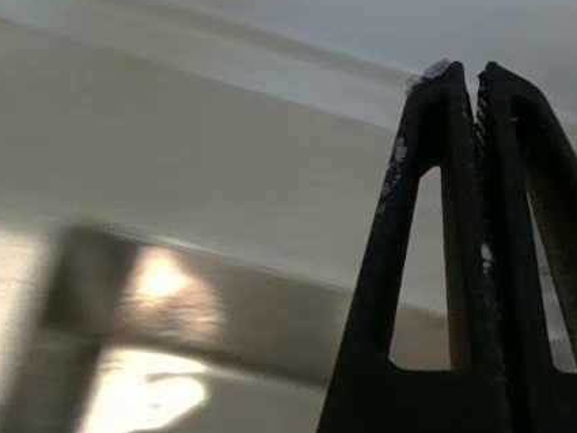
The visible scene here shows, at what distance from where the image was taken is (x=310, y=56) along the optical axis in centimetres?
41.9

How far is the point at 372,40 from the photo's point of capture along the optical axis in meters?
0.394

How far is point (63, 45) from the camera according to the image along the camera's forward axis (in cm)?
45.1

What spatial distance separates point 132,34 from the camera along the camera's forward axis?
435mm

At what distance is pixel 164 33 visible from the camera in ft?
1.394

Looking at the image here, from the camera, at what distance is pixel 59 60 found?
45.0 centimetres

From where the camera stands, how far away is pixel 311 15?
0.385m

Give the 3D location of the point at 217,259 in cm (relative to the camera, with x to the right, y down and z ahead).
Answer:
(-3.4, 2.1, 44.5)

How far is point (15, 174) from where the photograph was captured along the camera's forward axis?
0.433m

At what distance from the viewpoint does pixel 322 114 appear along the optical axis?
1.536 feet
